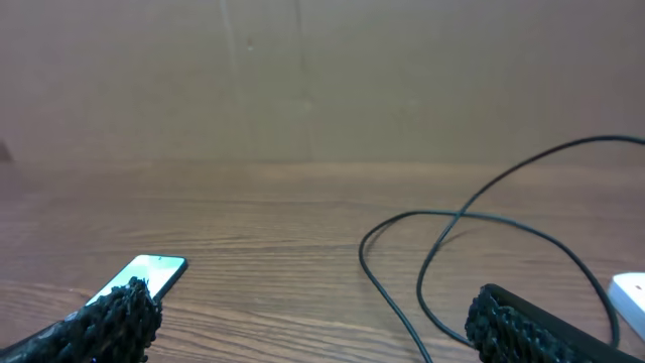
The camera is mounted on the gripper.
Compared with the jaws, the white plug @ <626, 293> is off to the right.
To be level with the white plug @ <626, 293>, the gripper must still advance 141 mm.
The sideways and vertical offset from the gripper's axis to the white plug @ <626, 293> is 260 mm to the right and 132 mm down.
